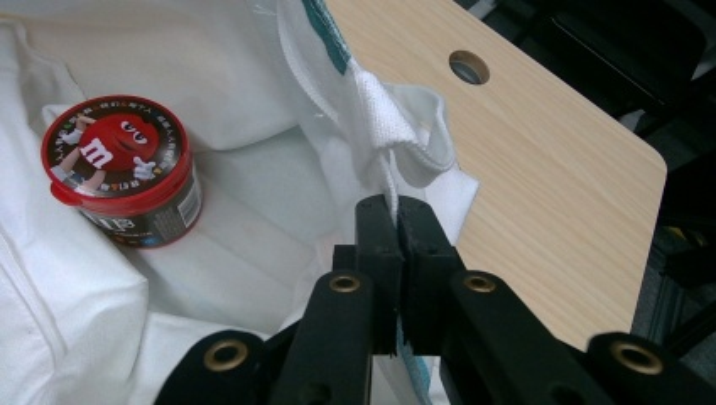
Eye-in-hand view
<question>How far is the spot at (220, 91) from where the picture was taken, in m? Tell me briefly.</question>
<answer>Approximately 0.286m.</answer>
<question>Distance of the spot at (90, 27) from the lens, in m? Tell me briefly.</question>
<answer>The depth is 0.295m.</answer>
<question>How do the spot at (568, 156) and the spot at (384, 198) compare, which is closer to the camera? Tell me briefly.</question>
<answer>Looks like the spot at (384, 198).</answer>
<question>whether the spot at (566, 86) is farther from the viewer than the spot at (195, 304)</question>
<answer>Yes.</answer>
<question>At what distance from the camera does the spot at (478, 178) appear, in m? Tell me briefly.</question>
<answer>About 0.338m from the camera.</answer>
